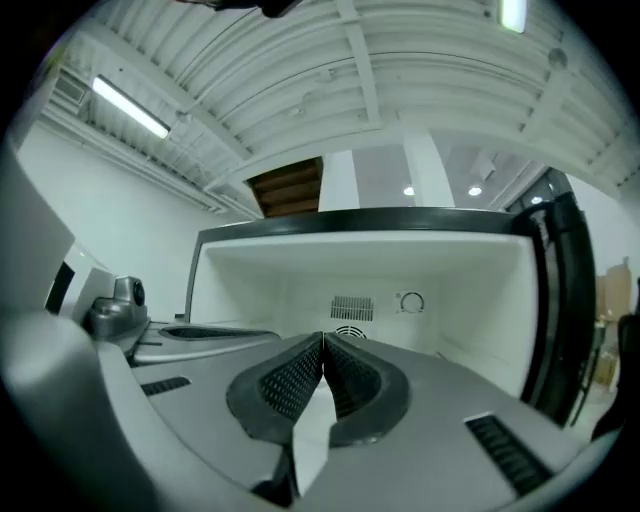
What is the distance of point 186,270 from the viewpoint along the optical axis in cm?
266.6

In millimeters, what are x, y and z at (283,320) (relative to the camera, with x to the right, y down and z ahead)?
(-91, 146, 333)

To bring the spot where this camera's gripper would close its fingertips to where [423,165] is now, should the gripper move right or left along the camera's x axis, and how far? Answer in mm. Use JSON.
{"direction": "right", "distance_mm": 968}

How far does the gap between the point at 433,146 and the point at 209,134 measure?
2860mm

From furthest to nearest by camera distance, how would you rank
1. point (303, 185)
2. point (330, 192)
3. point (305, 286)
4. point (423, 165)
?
1. point (303, 185)
2. point (330, 192)
3. point (423, 165)
4. point (305, 286)

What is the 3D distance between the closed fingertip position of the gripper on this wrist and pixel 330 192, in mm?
1887

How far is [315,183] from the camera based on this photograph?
2422mm

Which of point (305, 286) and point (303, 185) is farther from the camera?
point (303, 185)

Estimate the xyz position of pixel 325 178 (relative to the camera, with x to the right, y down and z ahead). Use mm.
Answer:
(40, -1029, 1810)

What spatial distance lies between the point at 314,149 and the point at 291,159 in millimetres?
398

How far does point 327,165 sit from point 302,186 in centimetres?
76.3

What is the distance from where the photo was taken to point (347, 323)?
297 millimetres

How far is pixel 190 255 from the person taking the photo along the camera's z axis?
2.77m

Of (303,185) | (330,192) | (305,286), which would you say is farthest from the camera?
(303,185)

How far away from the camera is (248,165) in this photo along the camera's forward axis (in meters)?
2.08

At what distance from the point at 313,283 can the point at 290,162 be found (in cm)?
232.7

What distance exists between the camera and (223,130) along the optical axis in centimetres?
161.7

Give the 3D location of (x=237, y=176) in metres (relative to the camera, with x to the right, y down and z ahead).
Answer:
(-1.524, -1.473, 2.313)

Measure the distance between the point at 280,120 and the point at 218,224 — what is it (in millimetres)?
2948

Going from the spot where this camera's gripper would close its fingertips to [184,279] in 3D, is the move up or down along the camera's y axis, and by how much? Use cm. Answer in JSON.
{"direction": "down", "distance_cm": 40.7}

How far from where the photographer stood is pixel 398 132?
4.606 feet

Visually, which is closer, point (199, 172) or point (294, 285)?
point (294, 285)

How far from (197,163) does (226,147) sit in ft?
3.28

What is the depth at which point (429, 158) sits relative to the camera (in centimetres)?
113.6

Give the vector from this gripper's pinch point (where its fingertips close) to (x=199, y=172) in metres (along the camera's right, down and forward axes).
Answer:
(-2.519, -1.822, 2.241)

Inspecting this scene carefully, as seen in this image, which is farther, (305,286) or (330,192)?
(330,192)

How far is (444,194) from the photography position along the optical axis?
103.4 centimetres
